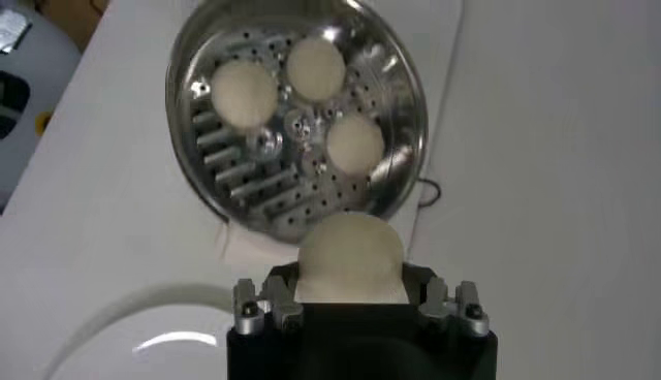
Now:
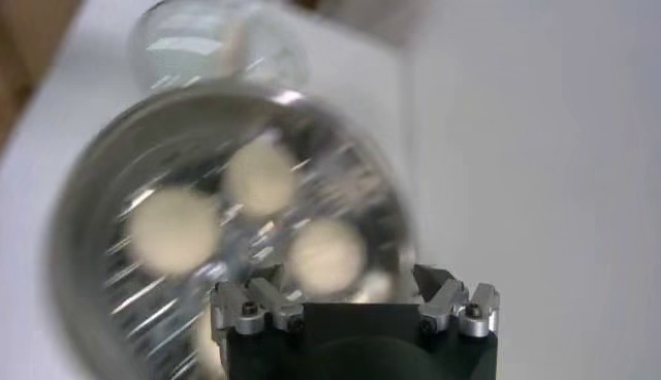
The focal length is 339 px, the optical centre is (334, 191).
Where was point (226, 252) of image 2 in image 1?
[278, 124]
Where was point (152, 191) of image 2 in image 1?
[231, 59]
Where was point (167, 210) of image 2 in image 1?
[241, 77]
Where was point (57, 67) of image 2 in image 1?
out of view
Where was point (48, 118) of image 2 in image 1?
out of view
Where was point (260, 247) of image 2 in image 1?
[304, 126]
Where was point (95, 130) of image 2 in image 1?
[178, 1]
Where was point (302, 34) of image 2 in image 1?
out of view
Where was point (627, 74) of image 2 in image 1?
out of view
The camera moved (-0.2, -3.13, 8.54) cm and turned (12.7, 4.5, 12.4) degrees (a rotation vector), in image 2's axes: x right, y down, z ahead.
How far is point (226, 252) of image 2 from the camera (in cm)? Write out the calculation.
In image 1: (278, 124)
Lens distortion: small
With the camera's turn undone = (278, 124) rotated by (-12.7, -4.5, -12.4) degrees = (246, 215)
Shift in y = 215 - 252 = -37 px
Pixels from centre = 215 - 191 = 24 px
Depth = (focal length * move down - pixels from centre * move ahead) / shift = (339 * (-3.13) - 24 * 8.54) / (-37) = (-1061.07 - 204.96) / (-37) = -1266.03 / (-37) = 34.2 cm
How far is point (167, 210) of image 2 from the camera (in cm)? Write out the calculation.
In image 1: (241, 77)
Lens distortion: small
With the camera's turn undone = (241, 77) rotated by (-12.7, -4.5, -12.4) degrees = (202, 178)
Shift in x = 202 - 167 = 35 px
Pixels from centre = 202 - 334 = -132 px
Depth = (focal length * move right - pixels from centre * move ahead) / shift = (339 * (-0.2) - (-132) * 8.54) / 35 = (-67.8 - (-1127.28)) / 35 = 1059.48 / 35 = 30.3 cm
